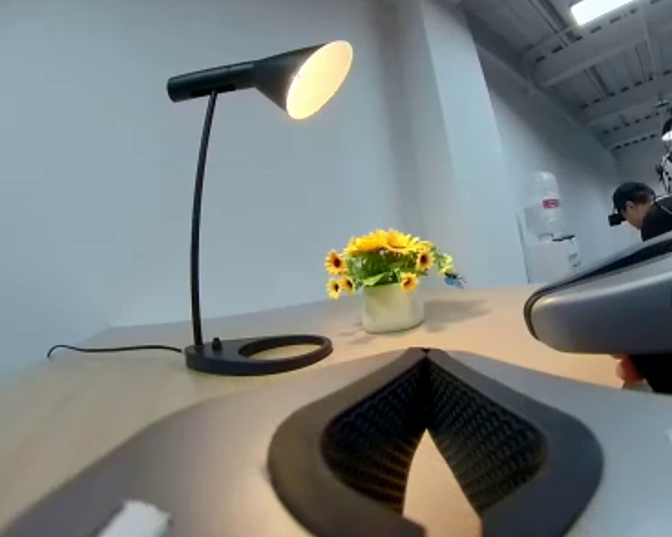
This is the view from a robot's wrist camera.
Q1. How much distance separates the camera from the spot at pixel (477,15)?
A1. 7.4 feet

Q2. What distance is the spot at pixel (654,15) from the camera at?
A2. 3.4 feet

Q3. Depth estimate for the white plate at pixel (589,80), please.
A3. No white plate in view, so I can't say.

